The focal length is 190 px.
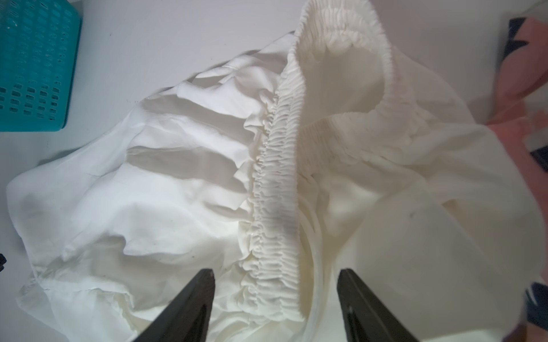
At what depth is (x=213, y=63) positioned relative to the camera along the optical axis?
22.2 cm

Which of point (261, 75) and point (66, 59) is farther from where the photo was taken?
point (66, 59)

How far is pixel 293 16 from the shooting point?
0.619 feet

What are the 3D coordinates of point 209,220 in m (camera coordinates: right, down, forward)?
(-0.056, 0.041, 0.164)

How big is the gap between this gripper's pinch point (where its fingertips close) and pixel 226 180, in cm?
9.4

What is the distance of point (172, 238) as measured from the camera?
0.179 metres

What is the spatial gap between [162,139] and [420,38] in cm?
25.1

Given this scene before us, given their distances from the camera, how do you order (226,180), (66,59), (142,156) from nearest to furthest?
(226,180), (142,156), (66,59)

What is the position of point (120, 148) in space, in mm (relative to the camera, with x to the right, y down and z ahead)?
(-210, -27, 262)

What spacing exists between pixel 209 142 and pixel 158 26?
0.640 ft

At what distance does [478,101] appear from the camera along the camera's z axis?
0.137 m

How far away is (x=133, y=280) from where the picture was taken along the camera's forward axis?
17.0cm

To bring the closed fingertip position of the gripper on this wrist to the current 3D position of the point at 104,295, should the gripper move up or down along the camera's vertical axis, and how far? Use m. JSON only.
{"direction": "down", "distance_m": 0.057}

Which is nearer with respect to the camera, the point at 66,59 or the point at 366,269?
the point at 366,269

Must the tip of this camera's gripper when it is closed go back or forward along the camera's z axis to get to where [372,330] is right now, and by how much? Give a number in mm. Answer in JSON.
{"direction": "back", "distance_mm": 31}

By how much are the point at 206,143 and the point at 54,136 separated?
1.167 feet

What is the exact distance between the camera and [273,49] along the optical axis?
194 mm

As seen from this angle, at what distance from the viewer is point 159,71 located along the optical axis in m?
0.253

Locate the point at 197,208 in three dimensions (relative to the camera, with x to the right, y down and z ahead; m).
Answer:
(-0.067, 0.032, 0.167)

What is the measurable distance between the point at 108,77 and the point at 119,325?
31.0 centimetres

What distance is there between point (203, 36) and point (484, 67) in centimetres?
26.5

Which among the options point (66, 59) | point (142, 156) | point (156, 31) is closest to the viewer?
point (142, 156)

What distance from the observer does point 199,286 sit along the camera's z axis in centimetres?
7.9

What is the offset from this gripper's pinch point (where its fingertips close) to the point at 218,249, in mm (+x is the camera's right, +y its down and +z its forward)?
(-49, 14, 70)

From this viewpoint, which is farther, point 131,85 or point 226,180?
point 131,85

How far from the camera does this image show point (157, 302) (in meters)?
0.156

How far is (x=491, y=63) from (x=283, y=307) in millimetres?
209
